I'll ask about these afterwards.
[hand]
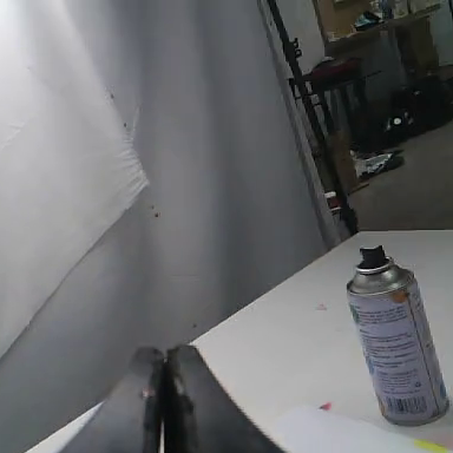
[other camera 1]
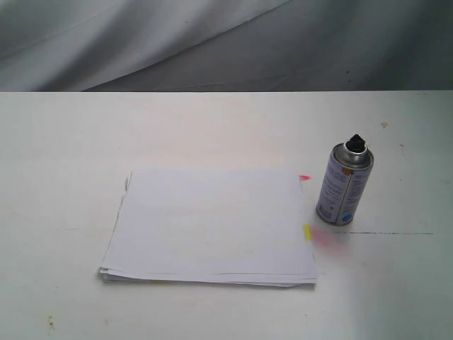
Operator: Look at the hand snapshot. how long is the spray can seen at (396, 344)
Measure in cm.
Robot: 16.5 cm.
